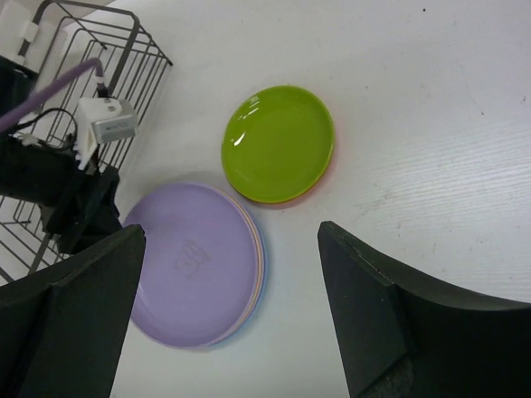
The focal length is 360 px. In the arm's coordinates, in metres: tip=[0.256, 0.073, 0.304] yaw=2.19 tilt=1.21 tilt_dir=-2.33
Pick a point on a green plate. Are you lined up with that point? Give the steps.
Green plate: at (279, 140)
Going straight down, the gripper lands at: (356, 264)
Error right in the picture ≈ -0.078 m
Error up in the picture ≈ 0.155 m
Picture right, in the arm's axes = (cos(yaw), sin(yaw)) = (cos(2.19), sin(2.19)) = (-0.580, 0.814)
Picture up, in the arm's axes = (-sin(yaw), cos(yaw)) = (-0.814, -0.580)
Move = error right · picture right + error up · picture up = -0.078 · (-0.580, 0.814) + 0.155 · (-0.814, -0.580) = (-0.081, -0.153) m
New position = tip + move = (0.256, 0.073) + (-0.081, -0.153) = (0.175, -0.080) m
Distance to move = √((-0.081)² + (-0.153)²) = 0.173 m
Lined up (within 0.02 m)? 0.173 ≥ 0.02, so no
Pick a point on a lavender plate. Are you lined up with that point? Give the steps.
Lavender plate: at (198, 282)
Going straight down, the gripper lands at: (356, 264)
Error right in the picture ≈ -0.192 m
Error up in the picture ≈ -0.016 m
Picture right, in the arm's axes = (cos(yaw), sin(yaw)) = (cos(2.19), sin(2.19)) = (-0.580, 0.814)
Picture up, in the arm's axes = (-sin(yaw), cos(yaw)) = (-0.814, -0.580)
Move = error right · picture right + error up · picture up = -0.192 · (-0.580, 0.814) + (-0.016) · (-0.814, -0.580) = (0.124, -0.147) m
New position = tip + move = (0.256, 0.073) + (0.124, -0.147) = (0.380, -0.074) m
Distance to move = √(0.124² + (-0.147)²) = 0.192 m
Lined up (within 0.02 m)? 0.192 ≥ 0.02, so no
